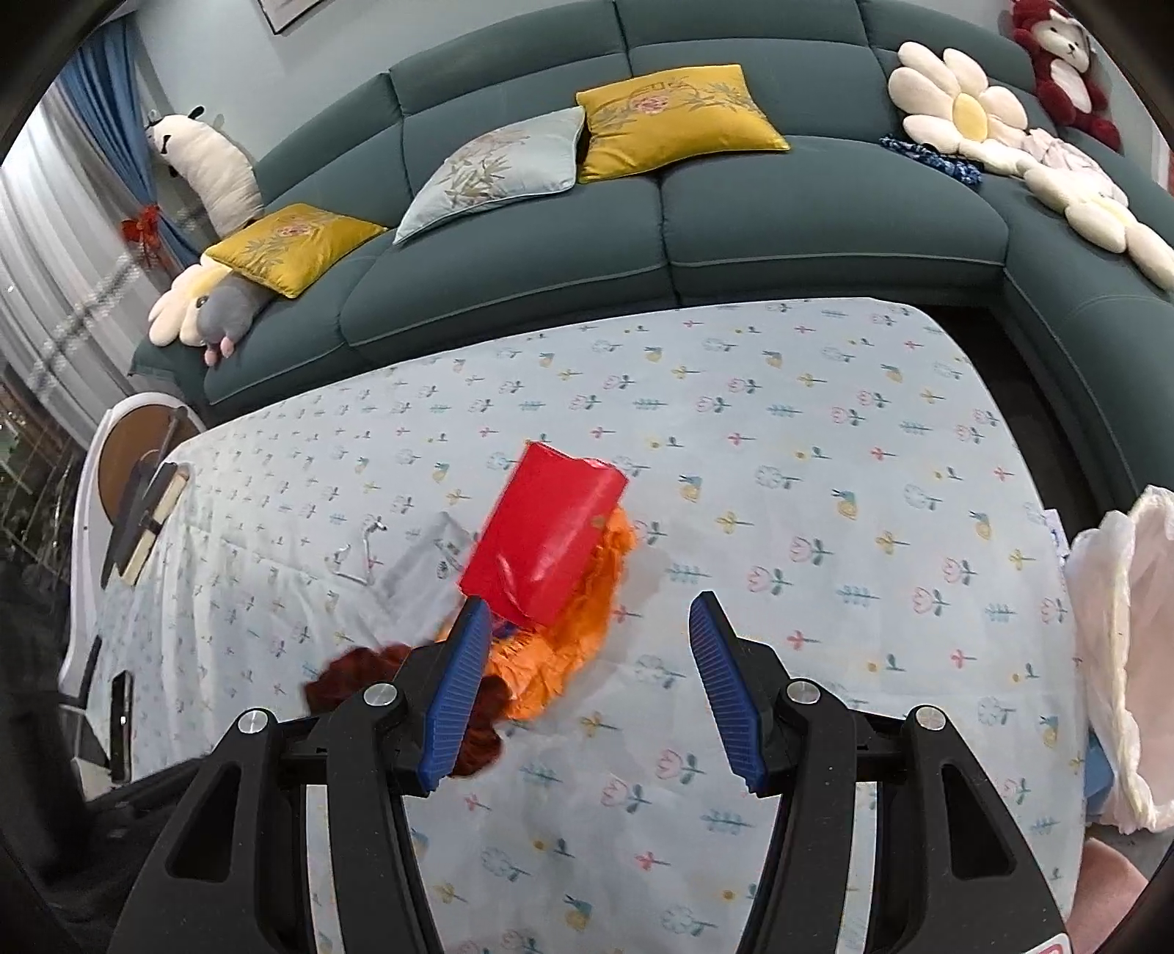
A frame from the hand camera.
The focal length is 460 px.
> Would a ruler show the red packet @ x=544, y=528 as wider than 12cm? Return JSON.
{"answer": false}
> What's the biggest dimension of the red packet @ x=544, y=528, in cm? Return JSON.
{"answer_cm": 8.9}
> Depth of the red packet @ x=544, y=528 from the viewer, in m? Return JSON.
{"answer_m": 0.221}
